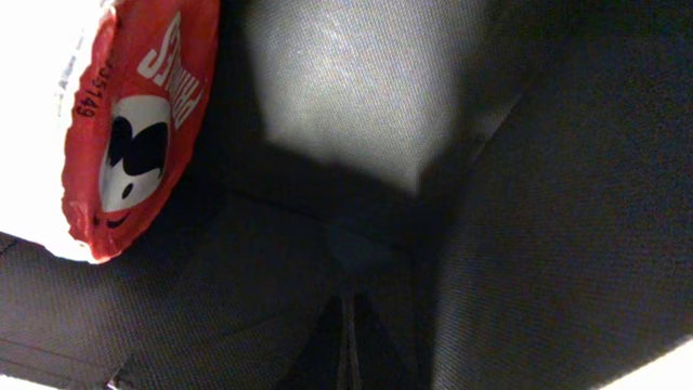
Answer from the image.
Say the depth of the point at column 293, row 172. Approximately 12.9 centimeters
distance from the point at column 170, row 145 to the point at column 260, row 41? Approximately 4.1 centimeters
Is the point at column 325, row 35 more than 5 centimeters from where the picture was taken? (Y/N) Y
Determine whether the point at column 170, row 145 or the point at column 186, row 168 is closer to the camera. The point at column 170, row 145
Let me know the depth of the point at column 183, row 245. Approximately 10.7 centimeters
